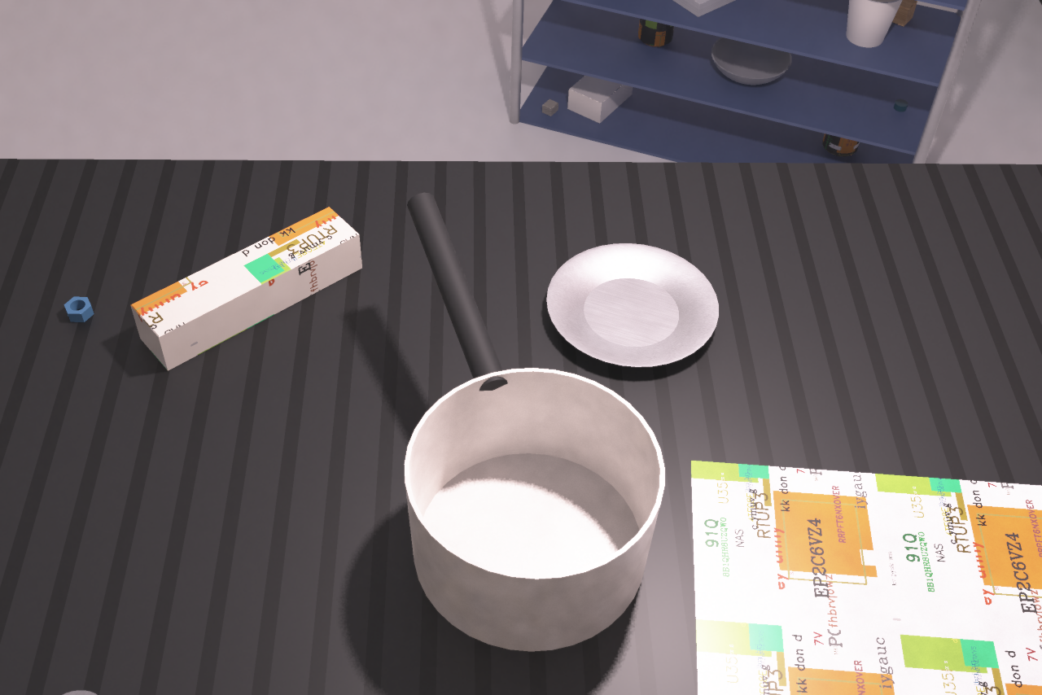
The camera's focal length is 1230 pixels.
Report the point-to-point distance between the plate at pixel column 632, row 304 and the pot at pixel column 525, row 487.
About 210 mm.
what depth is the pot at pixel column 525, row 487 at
About 901 mm.
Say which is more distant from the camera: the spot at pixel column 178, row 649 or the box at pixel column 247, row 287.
The box at pixel column 247, row 287.
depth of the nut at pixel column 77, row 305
About 1011 mm.
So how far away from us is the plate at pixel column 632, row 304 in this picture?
About 1031 mm.
